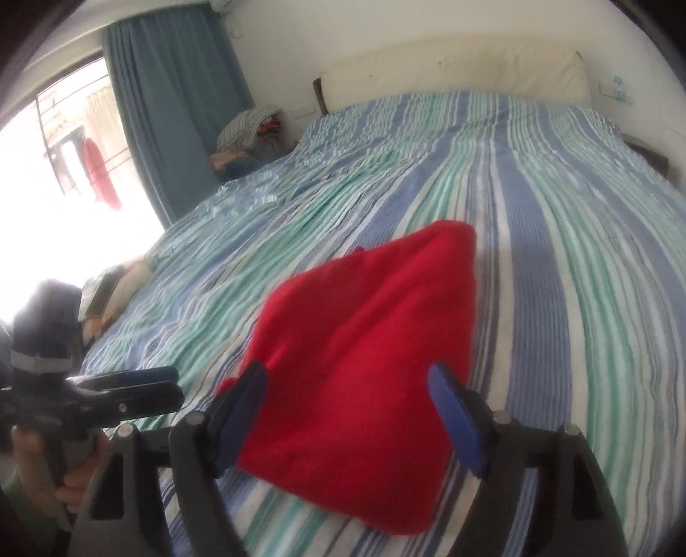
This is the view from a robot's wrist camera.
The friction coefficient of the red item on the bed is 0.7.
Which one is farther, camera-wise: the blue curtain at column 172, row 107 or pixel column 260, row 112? pixel column 260, row 112
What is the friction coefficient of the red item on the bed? The friction coefficient of the red item is 0.7.
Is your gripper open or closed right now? Your gripper is open.
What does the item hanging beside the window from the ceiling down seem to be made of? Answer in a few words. Woven fabric.
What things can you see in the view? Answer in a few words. Bed, striped bedspread, folded red cloth, curtain, window, headboard, another gripper, hand.
